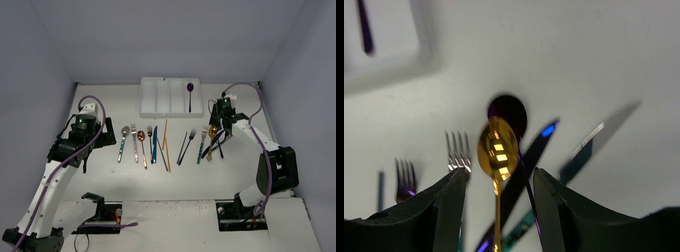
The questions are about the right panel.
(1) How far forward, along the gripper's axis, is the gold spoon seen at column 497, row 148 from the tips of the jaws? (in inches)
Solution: 2.1in
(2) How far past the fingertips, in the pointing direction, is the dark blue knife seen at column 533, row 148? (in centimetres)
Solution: 7.1cm
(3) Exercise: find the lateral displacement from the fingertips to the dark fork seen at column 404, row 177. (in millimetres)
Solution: left 101mm
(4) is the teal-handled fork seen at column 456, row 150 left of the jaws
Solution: yep
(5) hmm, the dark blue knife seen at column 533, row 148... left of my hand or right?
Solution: right
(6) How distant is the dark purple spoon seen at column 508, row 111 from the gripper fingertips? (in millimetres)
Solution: 104mm
